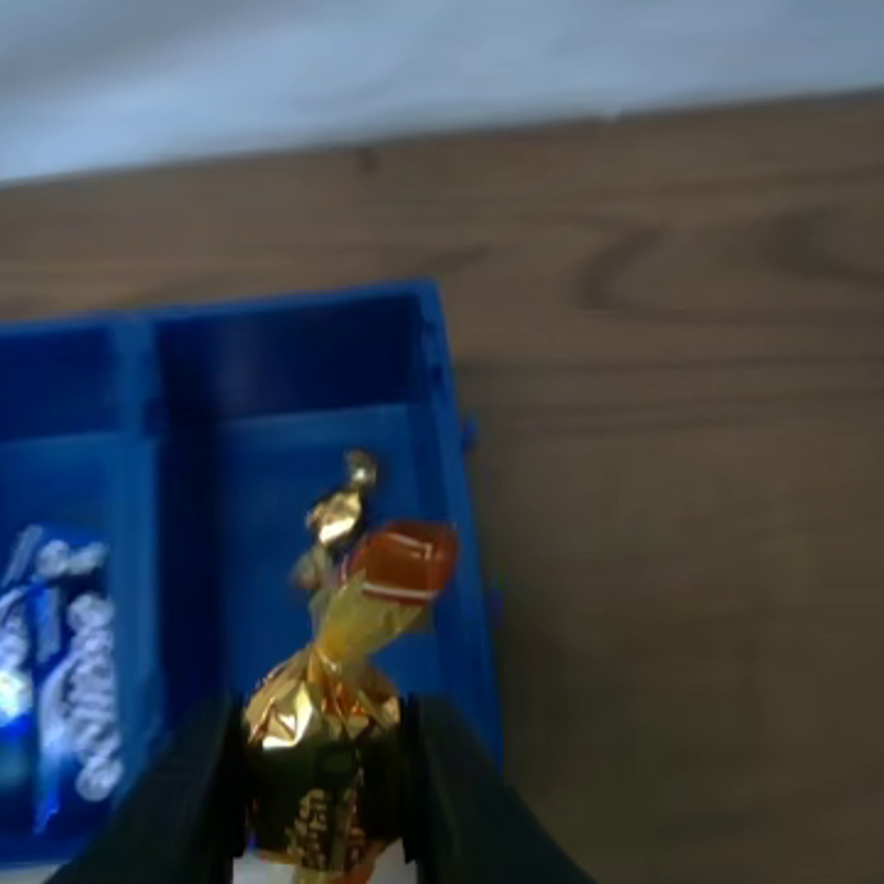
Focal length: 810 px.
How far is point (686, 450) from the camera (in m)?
0.32
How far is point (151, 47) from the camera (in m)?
0.30
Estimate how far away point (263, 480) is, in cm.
32.1
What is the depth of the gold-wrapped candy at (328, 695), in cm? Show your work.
Physical span ≈ 1.5 cm
Edges: (264, 682), (399, 710)
Apparent span = √((399 − 264)² + (710 − 682)²) = 138 px
Distance from the camera = focal length × physical span ÷ apparent span = 810 × 1.5 ÷ 138 = 8.8 cm
